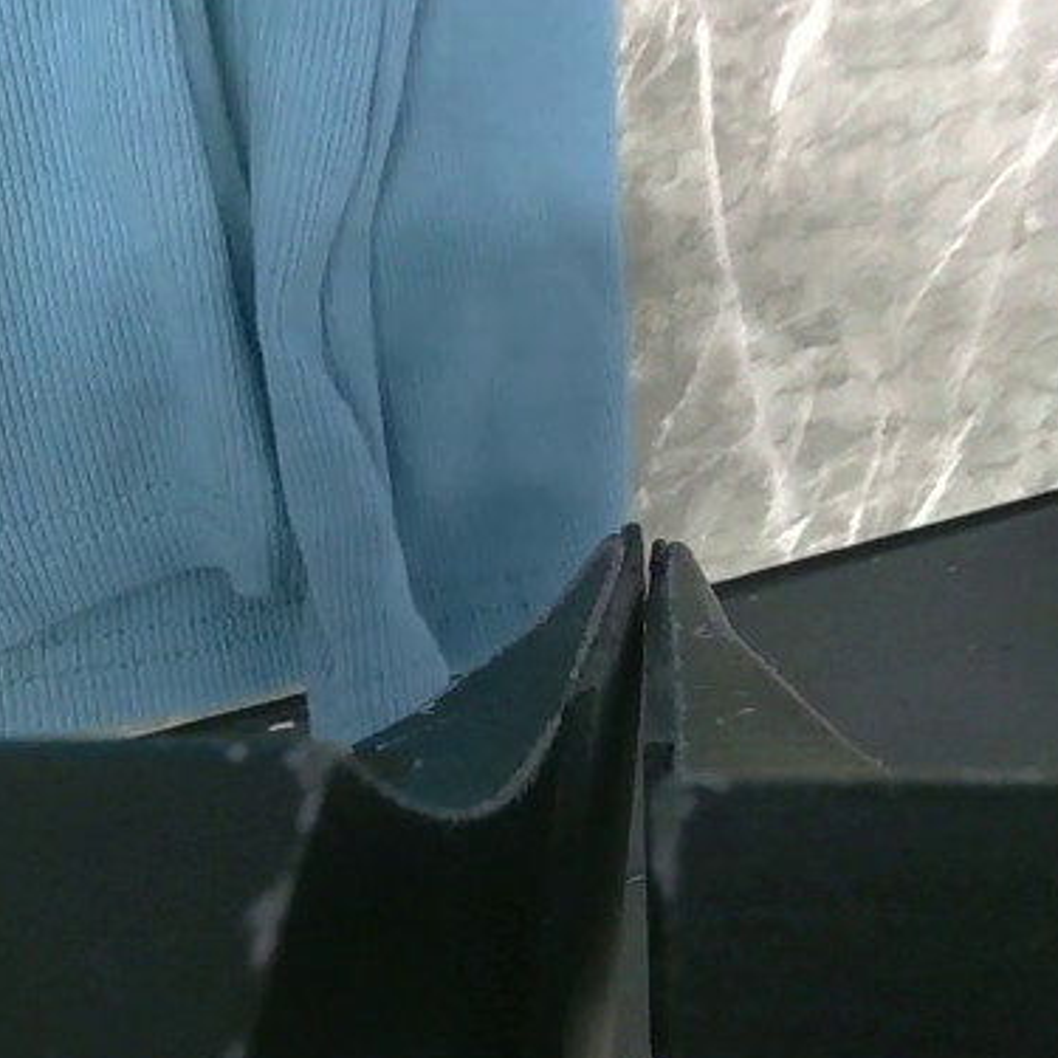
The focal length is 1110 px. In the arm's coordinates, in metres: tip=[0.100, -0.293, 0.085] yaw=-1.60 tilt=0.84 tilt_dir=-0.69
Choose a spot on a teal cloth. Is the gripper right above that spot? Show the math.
Teal cloth: at (207, 266)
Where the gripper would land: (464, 453)
Gap right in the picture: about -0.041 m
Gap up in the picture: about 0.036 m
Picture right, in the arm's axes = (cos(yaw), sin(yaw)) = (cos(-1.60), sin(-1.60)) = (-0.029, -1.000)
Picture up, in the arm's axes = (-sin(yaw), cos(yaw)) = (1.000, -0.029)
Move = gap right * picture right + gap up * picture up = -0.041 * (-0.029, -1.000) + 0.036 * (1.000, -0.029) = (0.037, 0.040) m
New position = tip + move = (0.100, -0.293) + (0.037, 0.040) = (0.137, -0.253) m
Distance to move = sqrt(0.037^2 + 0.040^2) = 0.054 m
Lined up (within 0.02 m)? 0.054 >= 0.02, so no
